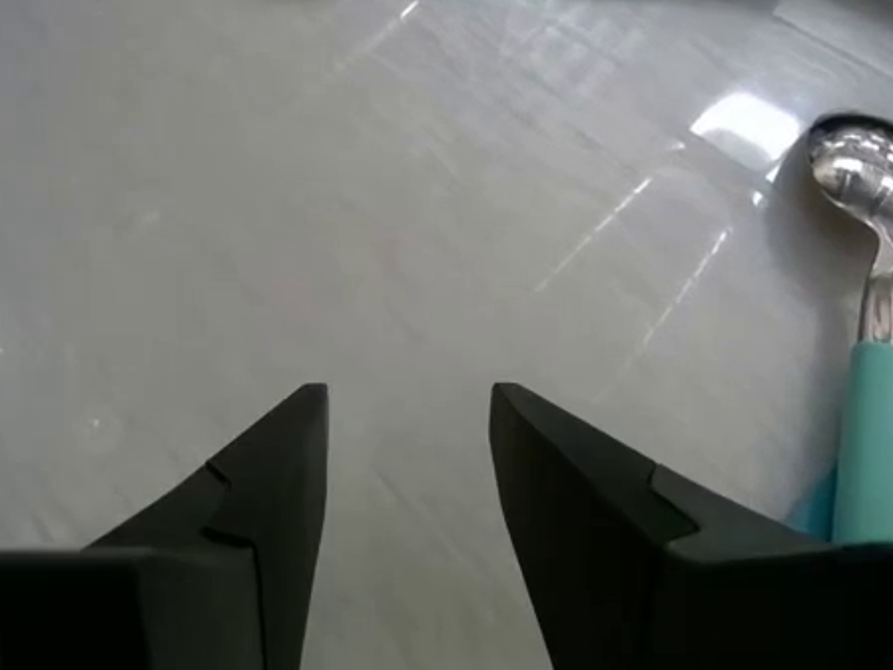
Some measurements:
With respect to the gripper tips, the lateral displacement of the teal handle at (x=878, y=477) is 10 cm to the right.
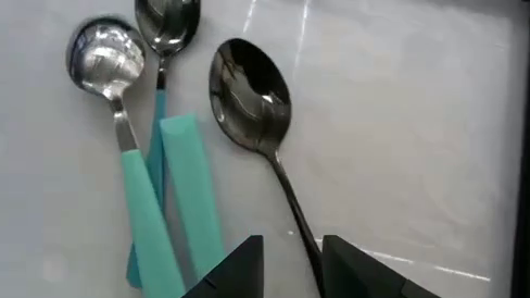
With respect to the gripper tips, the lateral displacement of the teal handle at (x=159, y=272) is 6 cm to the left.
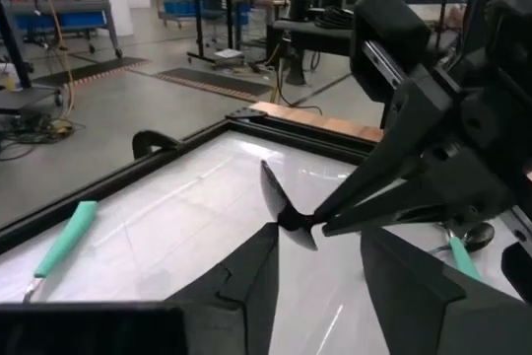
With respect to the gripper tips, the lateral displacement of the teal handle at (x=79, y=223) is 24 cm to the left.
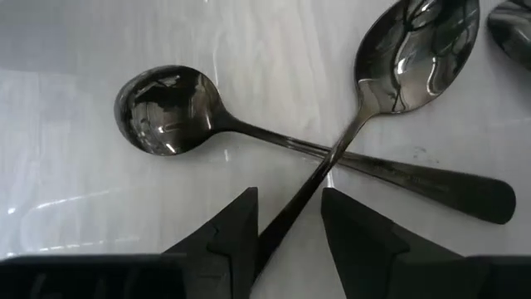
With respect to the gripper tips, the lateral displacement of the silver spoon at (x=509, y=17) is 9 cm to the right.
